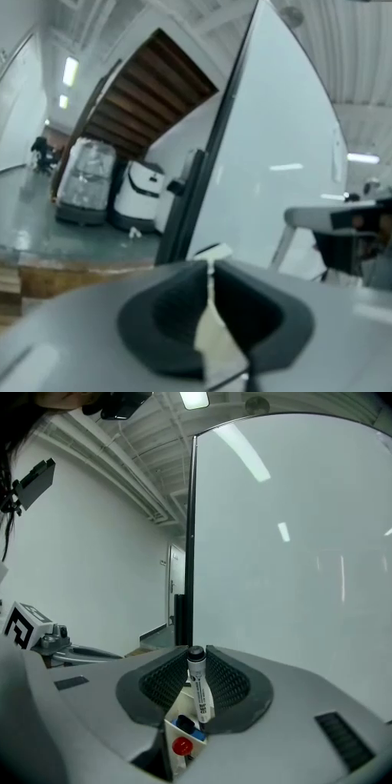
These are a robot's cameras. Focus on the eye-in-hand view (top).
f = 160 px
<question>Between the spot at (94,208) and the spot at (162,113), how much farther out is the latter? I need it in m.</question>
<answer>around 0.45 meters</answer>
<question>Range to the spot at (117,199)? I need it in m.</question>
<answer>around 2.31 meters</answer>
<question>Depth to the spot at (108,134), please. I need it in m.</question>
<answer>around 2.64 meters</answer>
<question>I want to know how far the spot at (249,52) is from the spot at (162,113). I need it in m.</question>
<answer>around 2.51 meters</answer>
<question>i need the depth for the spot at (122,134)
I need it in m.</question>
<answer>around 2.64 meters</answer>
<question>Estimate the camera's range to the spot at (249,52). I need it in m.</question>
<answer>around 0.24 meters</answer>
